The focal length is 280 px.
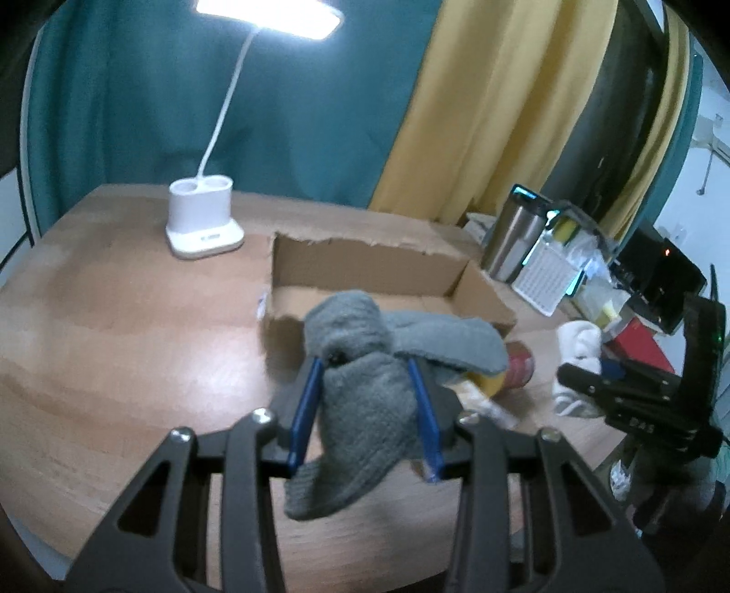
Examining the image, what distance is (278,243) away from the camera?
0.890 feet

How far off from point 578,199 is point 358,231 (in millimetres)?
1019

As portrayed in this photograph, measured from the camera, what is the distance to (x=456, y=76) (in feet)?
1.217

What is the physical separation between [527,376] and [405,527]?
19.5cm

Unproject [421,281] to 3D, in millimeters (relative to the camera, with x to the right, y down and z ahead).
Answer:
(73, -19, 357)

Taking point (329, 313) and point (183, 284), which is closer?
point (329, 313)

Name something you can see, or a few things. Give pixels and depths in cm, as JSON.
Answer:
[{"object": "lit white desk lamp", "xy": [203, 224], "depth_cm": 31.8}, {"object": "open cardboard box", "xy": [365, 269], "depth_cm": 32.3}, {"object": "white sock", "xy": [577, 347], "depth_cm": 19.1}, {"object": "wooden table", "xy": [137, 342], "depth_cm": 19.0}]

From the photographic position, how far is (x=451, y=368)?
12.3 centimetres

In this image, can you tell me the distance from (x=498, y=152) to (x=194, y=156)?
67.0 cm

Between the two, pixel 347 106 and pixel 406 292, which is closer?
pixel 406 292

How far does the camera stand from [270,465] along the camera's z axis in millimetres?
64

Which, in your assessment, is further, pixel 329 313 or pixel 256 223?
pixel 256 223

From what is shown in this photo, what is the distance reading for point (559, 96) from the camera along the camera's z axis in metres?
0.402

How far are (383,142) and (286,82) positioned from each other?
0.215 m

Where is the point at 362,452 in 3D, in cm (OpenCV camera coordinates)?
(-0.1, 5.8, 9.2)

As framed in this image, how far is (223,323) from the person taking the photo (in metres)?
0.246

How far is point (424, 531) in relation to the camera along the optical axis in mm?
150

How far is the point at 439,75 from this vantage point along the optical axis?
370 millimetres
